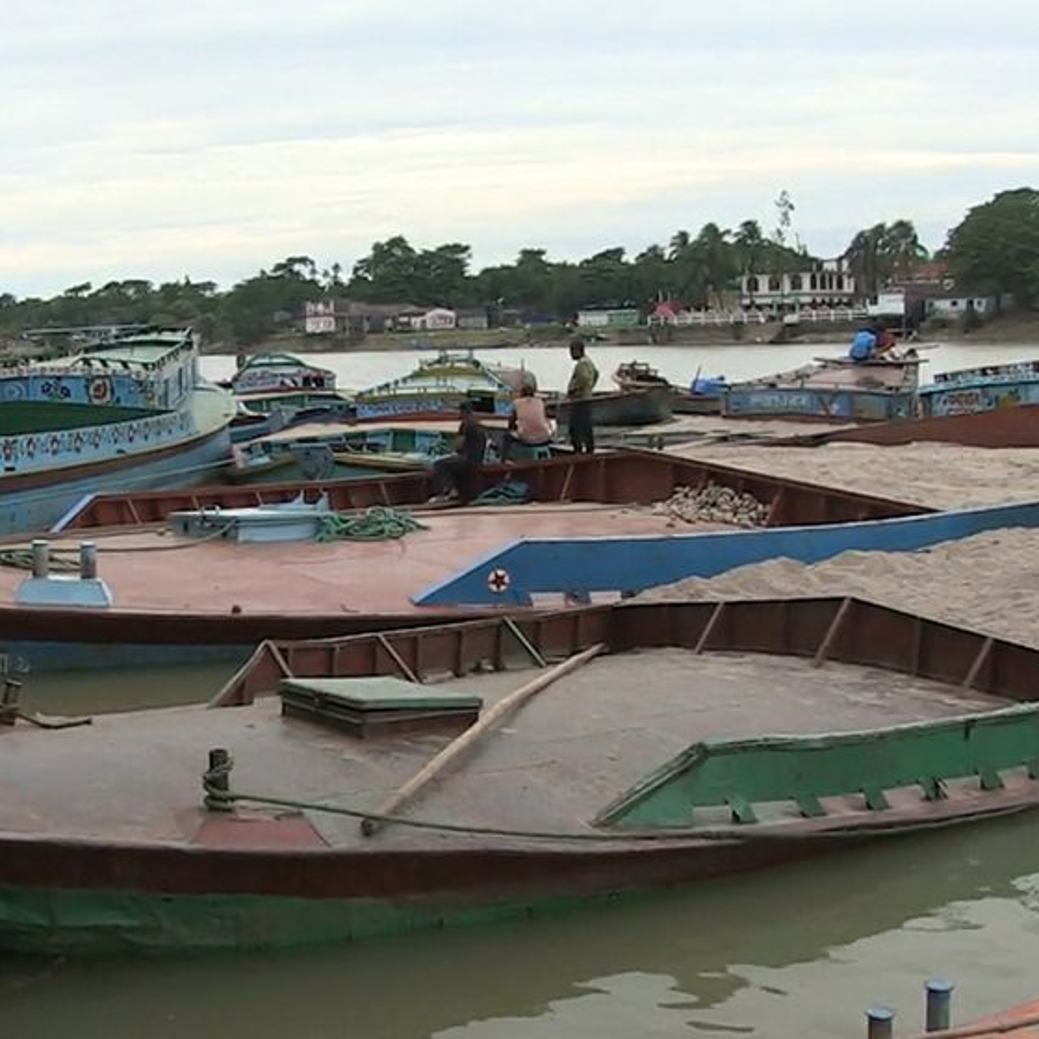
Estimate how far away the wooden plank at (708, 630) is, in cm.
967.2
